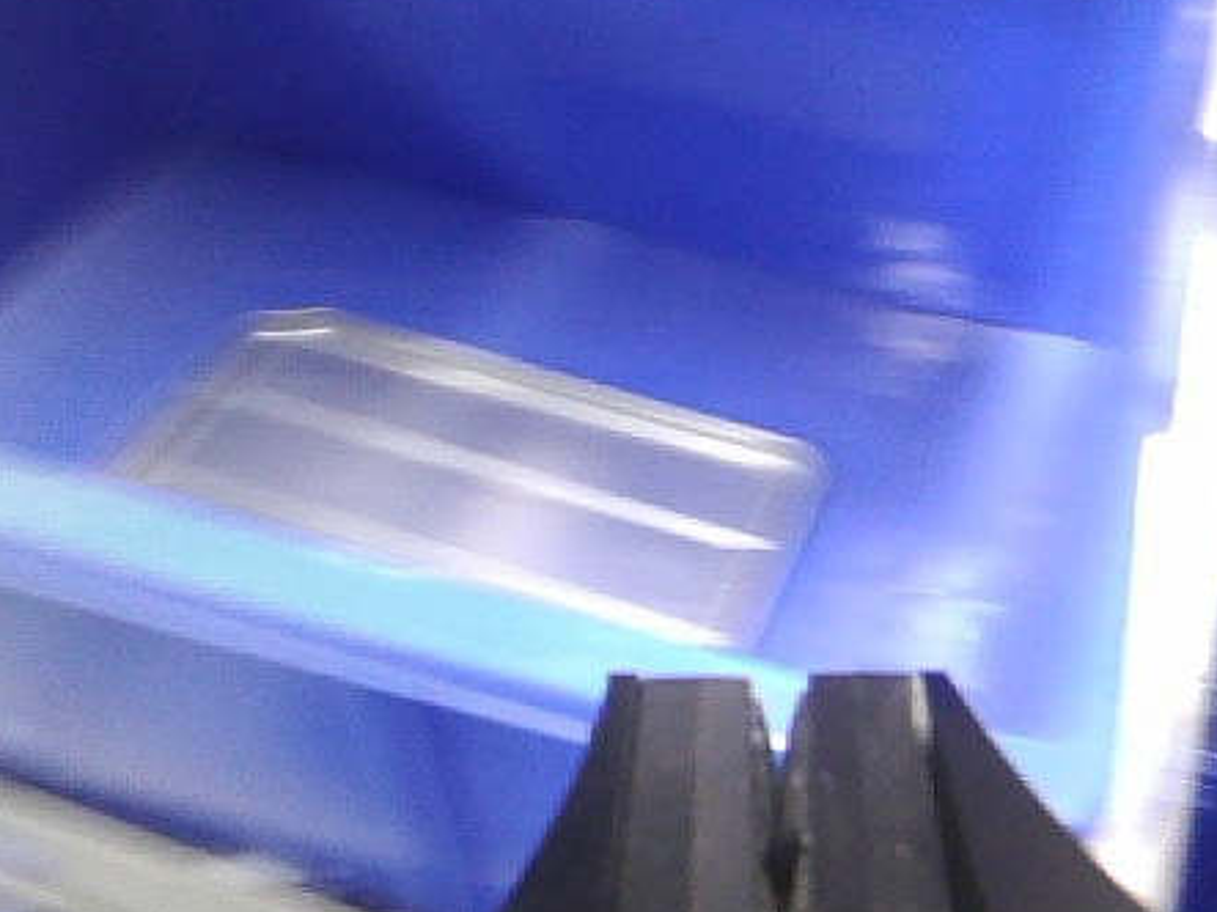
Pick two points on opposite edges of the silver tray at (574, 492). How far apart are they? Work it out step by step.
True span ≈ 24.1 cm
Endpoints: (199, 386), (793, 555)
Span in pixels = √((793 - 199)² + (555 - 386)²) = 618 px
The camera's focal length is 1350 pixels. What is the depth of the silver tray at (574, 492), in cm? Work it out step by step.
Depth = focal length · true span / span in pixels = 1350 · 24.1 / 618 = 52.6 cm
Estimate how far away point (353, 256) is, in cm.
58.6
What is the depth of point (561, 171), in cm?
59.1
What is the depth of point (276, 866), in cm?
38.5
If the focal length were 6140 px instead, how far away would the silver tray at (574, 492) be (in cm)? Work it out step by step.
Depth = focal length · true span / span in pixels = 6140 · 24.1 / 618 = 239.4 cm
